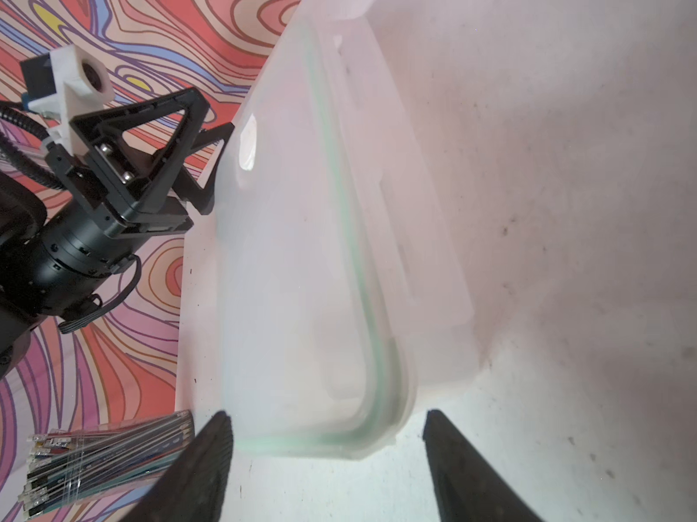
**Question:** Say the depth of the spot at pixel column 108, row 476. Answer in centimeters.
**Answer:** ~35.5 cm.

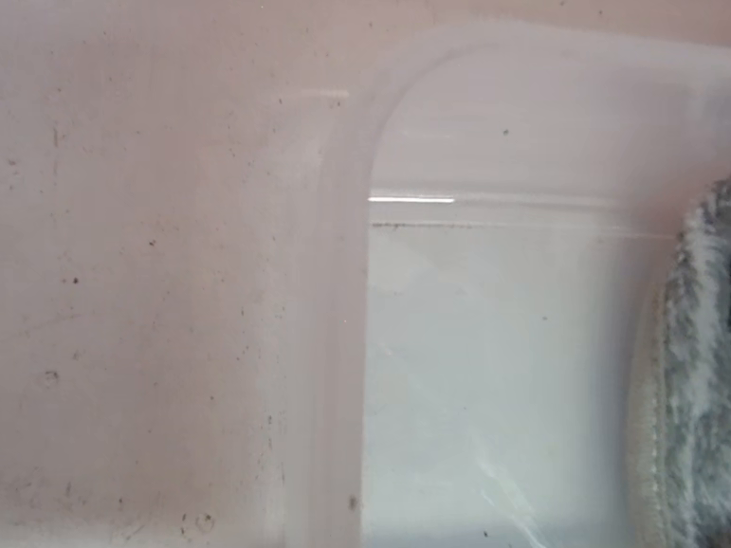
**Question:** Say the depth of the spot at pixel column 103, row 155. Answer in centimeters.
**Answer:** ~13.8 cm.

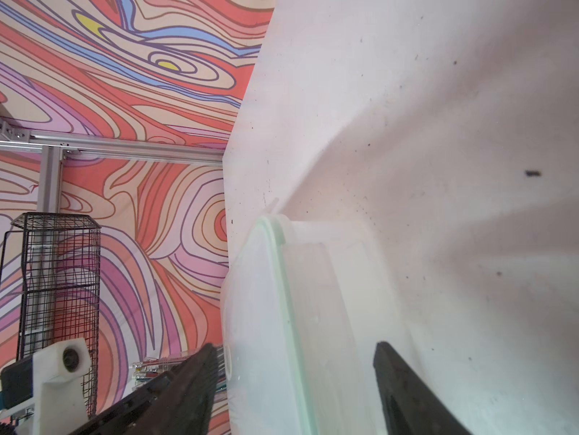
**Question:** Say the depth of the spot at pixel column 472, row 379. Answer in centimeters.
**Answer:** ~10.8 cm.

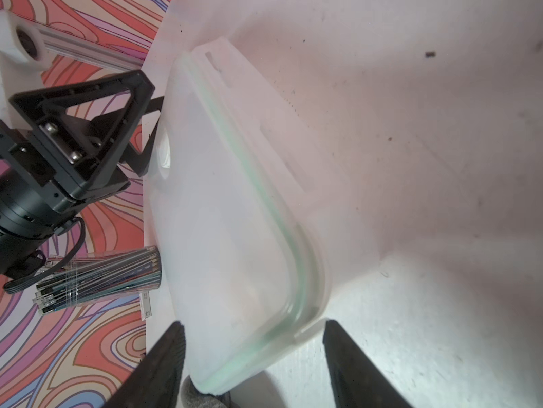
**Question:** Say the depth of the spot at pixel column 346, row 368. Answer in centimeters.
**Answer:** ~7.8 cm.

